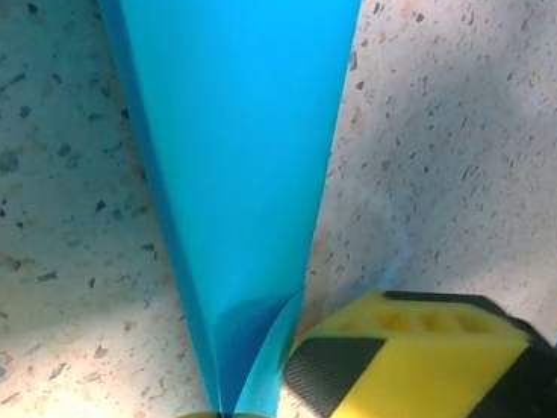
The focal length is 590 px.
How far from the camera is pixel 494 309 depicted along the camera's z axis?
17.6 cm

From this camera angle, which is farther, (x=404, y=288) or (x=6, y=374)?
(x=404, y=288)

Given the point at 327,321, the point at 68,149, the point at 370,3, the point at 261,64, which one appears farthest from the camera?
the point at 327,321

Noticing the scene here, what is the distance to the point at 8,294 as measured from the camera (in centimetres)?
8.7

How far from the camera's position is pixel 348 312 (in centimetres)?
16.1

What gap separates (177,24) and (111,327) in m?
0.055

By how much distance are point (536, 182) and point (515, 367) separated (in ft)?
0.520

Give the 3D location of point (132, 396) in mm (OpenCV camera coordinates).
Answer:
(-30, 39, 118)

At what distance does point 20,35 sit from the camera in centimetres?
7.4

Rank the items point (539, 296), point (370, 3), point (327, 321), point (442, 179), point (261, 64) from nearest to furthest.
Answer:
point (261, 64) < point (370, 3) < point (327, 321) < point (442, 179) < point (539, 296)

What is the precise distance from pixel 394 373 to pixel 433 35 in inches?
3.51

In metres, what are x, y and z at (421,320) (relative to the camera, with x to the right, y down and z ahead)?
(0.039, 0.031, 0.166)

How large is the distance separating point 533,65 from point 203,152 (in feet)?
0.565

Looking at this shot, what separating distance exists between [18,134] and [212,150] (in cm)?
3.5

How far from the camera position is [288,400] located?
17.5 cm

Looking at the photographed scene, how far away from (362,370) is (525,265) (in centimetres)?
23.0

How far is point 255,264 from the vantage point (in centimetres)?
12.9

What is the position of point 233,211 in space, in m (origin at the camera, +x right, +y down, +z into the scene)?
(-0.009, 0.001, 0.116)

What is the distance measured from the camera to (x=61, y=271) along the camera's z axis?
3.67 inches

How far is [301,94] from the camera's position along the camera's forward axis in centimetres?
12.0

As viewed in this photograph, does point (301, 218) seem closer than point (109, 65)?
No

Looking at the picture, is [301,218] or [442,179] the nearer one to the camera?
[301,218]

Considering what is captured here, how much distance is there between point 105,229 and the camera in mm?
97
